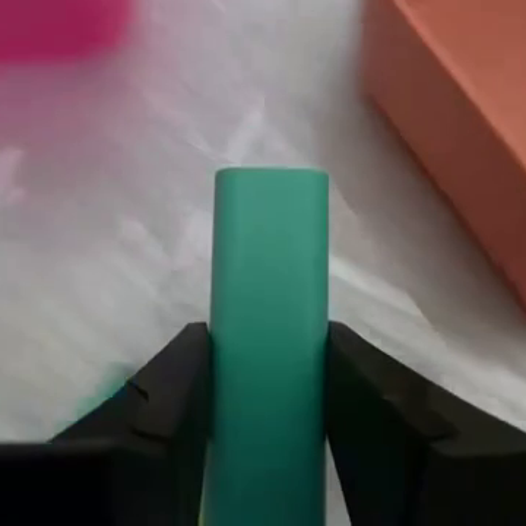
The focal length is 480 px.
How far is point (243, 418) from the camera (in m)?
0.09
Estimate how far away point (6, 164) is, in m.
0.19
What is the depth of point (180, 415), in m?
0.06
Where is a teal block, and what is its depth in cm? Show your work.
Location: (268, 322)
Endpoints: (212, 346), (324, 348)
Span in the image = sqrt((324 - 212)^2 + (348 - 346)^2) = 112 px
Physical span ≈ 2.2 cm
Distance = focal length * physical span / span in the image = 480 * 2.2 / 112 = 9.4 cm
